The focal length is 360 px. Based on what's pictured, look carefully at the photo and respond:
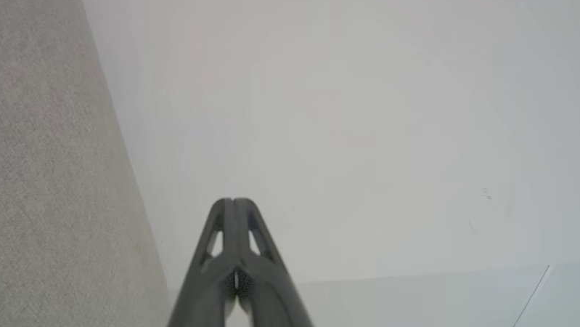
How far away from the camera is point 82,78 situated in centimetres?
29.8

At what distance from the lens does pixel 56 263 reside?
22.6 centimetres

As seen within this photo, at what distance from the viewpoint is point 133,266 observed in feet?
1.24

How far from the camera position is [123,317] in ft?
1.10

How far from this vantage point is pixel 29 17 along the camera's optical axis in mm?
218

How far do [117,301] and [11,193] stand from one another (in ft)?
0.60

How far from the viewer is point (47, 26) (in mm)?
243

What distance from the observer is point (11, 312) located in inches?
7.09

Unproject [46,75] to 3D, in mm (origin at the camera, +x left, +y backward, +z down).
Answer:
(178, -232, -65)

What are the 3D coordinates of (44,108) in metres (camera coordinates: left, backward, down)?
(0.174, -0.226, -0.039)

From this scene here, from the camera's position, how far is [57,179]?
235 millimetres

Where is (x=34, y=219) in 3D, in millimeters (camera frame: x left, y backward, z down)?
(163, -204, 37)

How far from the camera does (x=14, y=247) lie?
0.605 ft
